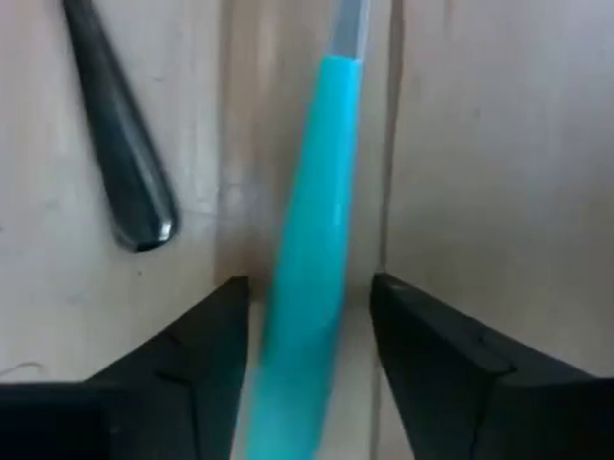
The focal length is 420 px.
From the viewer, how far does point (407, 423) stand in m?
0.088

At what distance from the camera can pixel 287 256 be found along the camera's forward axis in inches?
3.76

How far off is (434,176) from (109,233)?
8.6 cm

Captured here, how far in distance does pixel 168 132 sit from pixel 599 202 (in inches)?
4.39

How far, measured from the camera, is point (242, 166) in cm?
10.7

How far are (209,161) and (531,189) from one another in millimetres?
83

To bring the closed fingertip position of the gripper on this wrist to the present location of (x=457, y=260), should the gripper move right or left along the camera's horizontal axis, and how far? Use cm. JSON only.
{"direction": "right", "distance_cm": 3.6}

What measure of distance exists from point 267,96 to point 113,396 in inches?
3.36

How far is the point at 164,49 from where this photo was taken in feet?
0.340

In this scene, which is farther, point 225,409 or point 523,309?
point 523,309

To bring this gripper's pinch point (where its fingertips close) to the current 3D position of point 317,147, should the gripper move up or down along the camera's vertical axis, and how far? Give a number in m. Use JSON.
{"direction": "up", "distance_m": 0.036}

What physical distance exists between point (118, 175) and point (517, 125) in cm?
10.3

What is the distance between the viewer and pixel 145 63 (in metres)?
0.104

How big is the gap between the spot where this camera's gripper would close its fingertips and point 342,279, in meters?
0.015

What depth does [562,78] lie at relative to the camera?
106 mm

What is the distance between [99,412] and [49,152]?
0.311 feet

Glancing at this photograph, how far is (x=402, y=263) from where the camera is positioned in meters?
0.110

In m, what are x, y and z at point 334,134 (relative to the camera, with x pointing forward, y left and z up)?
(0.092, -0.006, 0.021)

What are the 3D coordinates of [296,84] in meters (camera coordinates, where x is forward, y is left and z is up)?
(0.105, 0.003, 0.037)

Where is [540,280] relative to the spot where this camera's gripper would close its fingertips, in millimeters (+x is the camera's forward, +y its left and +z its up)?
(2, -57, 5)

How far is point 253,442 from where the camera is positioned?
0.103 m

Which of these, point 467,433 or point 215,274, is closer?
point 467,433

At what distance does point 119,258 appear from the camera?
10.9 centimetres

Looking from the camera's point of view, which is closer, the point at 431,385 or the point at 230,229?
the point at 431,385

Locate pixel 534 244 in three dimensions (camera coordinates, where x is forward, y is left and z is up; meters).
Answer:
(0.110, -0.058, -0.004)
